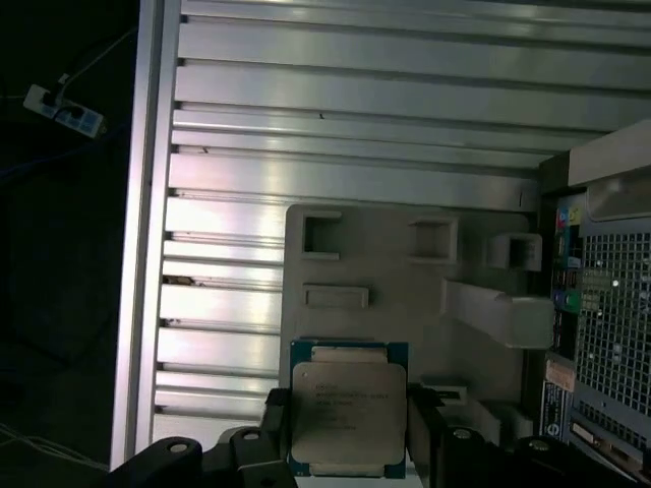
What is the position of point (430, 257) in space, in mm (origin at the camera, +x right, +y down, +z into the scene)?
(93, 7, 350)

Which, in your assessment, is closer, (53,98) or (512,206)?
(512,206)

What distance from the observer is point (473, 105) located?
1.184 ft

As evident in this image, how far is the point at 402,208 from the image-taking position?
362 millimetres

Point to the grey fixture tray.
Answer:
(387, 264)

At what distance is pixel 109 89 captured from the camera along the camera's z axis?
1150 mm

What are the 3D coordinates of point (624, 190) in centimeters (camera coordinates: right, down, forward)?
(20.6, -4.1, 27.4)

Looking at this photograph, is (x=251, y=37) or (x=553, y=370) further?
(x=251, y=37)

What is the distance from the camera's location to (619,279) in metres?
0.267

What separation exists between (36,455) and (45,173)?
2.728 feet

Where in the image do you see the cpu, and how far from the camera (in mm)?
(349, 402), 150 mm

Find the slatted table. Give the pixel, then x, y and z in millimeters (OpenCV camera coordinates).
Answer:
(356, 112), at (29, -124, 363)

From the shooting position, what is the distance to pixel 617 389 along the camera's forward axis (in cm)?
26.0

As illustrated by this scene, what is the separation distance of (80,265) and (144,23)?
0.993 metres

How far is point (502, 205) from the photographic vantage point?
1.185 feet

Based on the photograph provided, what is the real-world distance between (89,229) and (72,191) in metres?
0.118

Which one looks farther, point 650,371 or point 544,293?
point 544,293

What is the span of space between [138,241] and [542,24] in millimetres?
413

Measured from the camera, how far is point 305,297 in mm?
344

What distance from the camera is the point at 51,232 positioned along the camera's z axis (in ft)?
3.778
